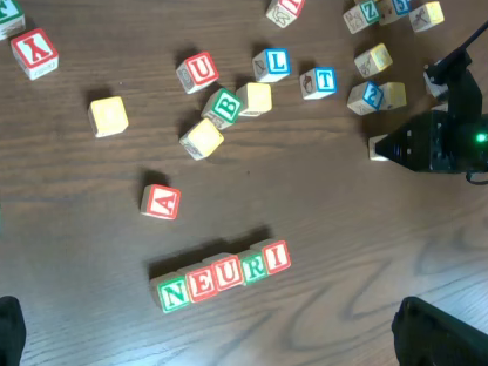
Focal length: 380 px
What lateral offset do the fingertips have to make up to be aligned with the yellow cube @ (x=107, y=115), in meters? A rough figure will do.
0.09 m left

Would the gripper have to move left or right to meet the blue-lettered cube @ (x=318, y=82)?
right

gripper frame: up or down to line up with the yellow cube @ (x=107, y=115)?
down

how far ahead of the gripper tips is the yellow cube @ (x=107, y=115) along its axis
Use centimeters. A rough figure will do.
about 29 cm

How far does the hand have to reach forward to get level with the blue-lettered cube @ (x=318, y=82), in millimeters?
about 397 mm

